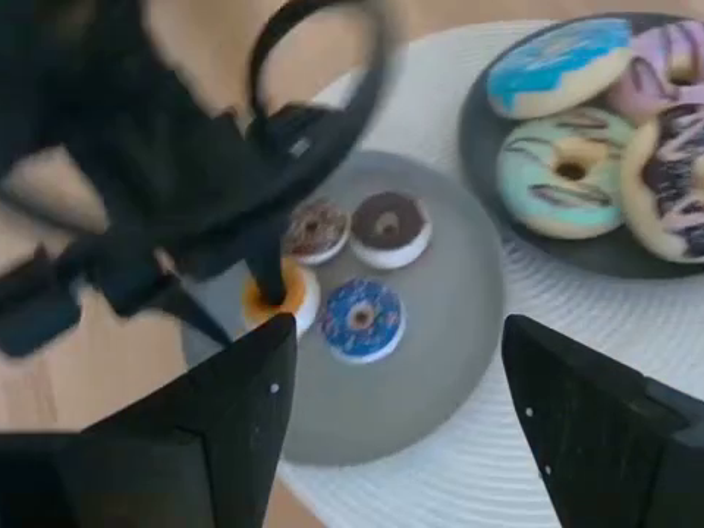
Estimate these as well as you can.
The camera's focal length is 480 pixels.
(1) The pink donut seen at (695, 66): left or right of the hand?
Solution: right
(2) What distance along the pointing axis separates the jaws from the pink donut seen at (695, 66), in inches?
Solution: 8.3 in
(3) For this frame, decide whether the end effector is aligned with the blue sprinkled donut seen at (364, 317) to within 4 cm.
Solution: no
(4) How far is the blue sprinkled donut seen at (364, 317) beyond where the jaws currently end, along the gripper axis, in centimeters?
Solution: 14.6 cm
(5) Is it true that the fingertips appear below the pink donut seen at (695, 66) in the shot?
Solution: yes
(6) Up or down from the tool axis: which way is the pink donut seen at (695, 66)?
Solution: up
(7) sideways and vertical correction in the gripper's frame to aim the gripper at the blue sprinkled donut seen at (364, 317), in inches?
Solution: 0.4 in to the left, 2.6 in down
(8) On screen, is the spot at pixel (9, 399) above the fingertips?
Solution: no
